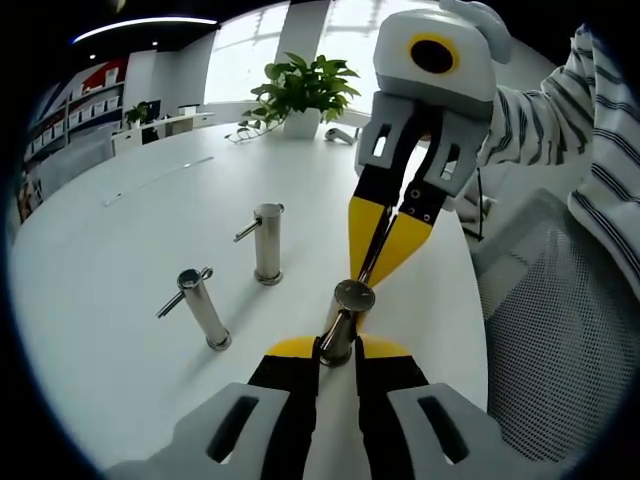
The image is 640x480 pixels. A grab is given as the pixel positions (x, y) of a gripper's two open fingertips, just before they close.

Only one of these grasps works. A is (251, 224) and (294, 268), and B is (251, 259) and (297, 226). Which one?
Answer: A

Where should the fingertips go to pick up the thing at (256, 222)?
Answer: [[232, 288], [286, 224]]

